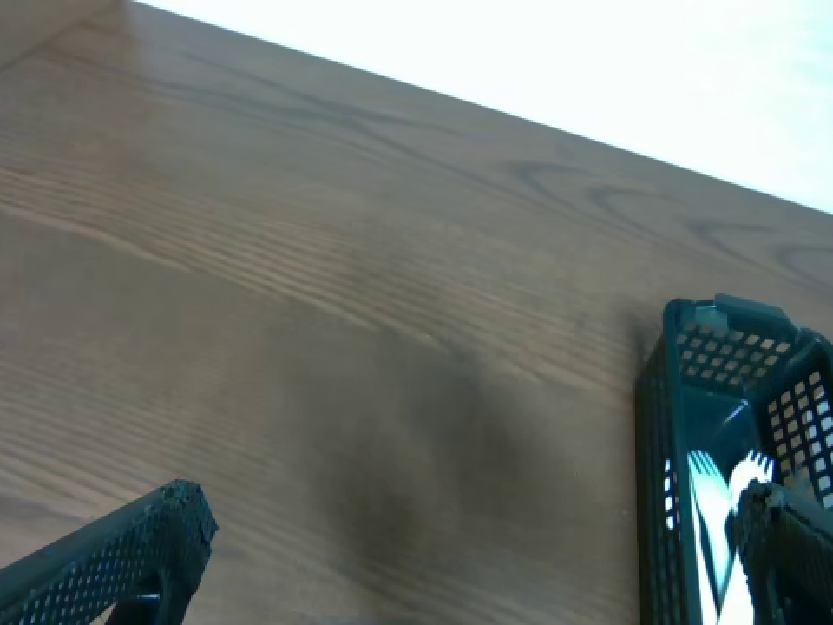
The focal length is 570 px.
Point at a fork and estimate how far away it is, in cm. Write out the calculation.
Location: (712, 492)
Endpoints: (703, 452), (728, 567)
Apparent span = √((728 - 703)² + (567 - 452)²) = 118 px
Actual span ≈ 8.0 cm
Depth = focal length · actual span / apparent span = 570 · 8.0 / 118 = 38.6 cm
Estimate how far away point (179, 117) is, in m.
0.553
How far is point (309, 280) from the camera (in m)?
0.459
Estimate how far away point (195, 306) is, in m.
0.425
